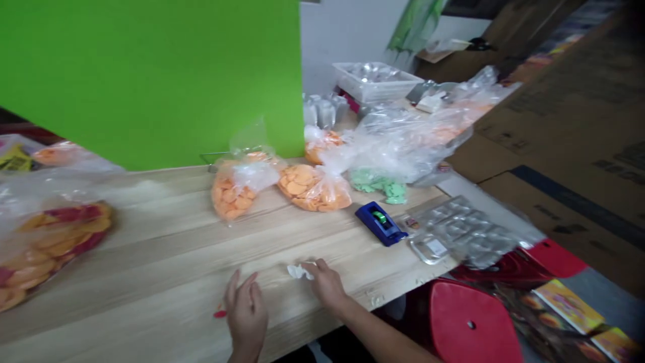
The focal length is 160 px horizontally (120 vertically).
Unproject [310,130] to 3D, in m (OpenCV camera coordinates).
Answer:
(-0.062, -0.260, 0.621)

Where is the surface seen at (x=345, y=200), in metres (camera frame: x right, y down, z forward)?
(0.063, 0.083, 0.502)

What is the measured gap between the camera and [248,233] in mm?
451

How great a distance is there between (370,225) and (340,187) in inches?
6.56

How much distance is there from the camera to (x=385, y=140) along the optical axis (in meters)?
0.431

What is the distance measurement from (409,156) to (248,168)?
1.541 ft

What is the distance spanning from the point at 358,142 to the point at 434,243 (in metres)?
0.428

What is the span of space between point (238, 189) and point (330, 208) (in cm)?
27.3

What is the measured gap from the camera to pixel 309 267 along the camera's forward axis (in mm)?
373

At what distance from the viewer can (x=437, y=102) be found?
964 mm

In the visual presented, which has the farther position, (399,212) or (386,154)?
(399,212)

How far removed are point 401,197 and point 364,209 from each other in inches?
7.24

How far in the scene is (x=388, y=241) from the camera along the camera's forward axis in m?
0.431

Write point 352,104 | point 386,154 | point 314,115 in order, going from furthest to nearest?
point 352,104 → point 314,115 → point 386,154

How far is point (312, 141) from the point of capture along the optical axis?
60.7cm

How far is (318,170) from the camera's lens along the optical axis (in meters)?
0.512

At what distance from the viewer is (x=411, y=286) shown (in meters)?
0.391

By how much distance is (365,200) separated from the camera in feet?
1.804

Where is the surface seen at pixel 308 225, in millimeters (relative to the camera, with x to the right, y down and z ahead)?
(-54, 182, 480)

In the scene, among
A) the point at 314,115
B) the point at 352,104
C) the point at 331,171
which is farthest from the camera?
the point at 352,104

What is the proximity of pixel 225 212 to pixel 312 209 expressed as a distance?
0.823 feet

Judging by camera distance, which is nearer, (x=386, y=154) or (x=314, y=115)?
(x=386, y=154)
